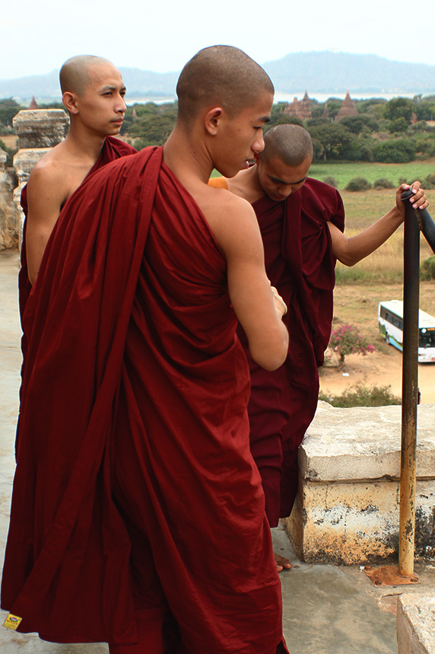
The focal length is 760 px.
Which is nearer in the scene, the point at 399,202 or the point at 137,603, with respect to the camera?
the point at 137,603

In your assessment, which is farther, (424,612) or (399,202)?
(399,202)

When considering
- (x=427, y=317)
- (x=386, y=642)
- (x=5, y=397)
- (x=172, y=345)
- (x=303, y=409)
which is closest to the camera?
(x=172, y=345)

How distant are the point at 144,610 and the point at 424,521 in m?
1.51

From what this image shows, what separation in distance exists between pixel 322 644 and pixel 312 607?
0.22 metres

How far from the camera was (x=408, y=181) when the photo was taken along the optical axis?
137ft

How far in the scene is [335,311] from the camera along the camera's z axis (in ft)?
66.9

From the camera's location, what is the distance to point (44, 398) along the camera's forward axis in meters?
1.67

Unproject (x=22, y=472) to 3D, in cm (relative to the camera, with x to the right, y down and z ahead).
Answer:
(-44, 33, 171)

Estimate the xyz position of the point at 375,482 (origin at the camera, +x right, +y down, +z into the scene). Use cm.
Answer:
(60, 59, 283)

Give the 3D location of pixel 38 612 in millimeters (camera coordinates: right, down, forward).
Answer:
(-398, 633, 1665)

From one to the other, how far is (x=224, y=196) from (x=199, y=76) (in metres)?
0.26

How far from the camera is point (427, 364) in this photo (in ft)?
54.6

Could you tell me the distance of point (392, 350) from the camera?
17613 mm

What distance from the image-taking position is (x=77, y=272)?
1605mm

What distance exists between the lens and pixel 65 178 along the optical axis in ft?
8.01

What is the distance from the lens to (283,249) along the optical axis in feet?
8.82

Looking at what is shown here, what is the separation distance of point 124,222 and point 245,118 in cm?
34

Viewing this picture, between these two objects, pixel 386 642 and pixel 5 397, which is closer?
pixel 386 642

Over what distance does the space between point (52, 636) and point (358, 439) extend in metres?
1.50

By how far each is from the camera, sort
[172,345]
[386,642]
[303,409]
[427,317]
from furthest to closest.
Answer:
1. [427,317]
2. [303,409]
3. [386,642]
4. [172,345]

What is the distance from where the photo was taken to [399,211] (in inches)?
103

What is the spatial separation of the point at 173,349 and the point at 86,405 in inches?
8.8
